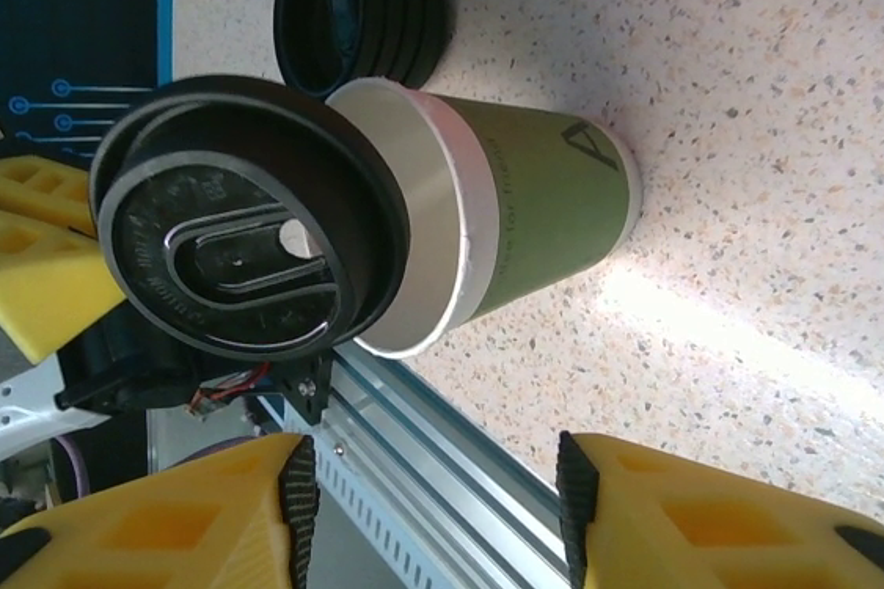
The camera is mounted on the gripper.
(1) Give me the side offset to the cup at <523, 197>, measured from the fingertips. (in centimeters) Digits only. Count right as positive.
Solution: 3
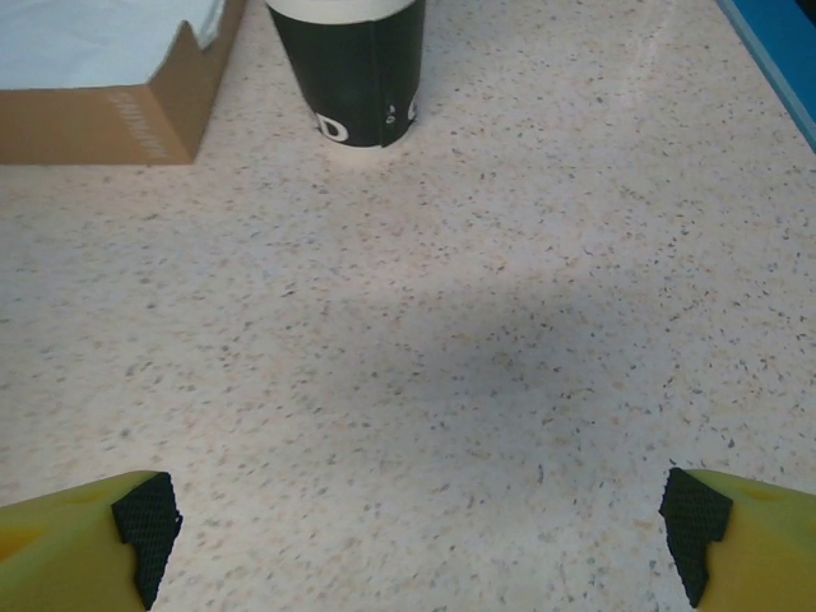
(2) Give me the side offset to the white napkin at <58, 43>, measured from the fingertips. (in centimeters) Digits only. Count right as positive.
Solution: -21
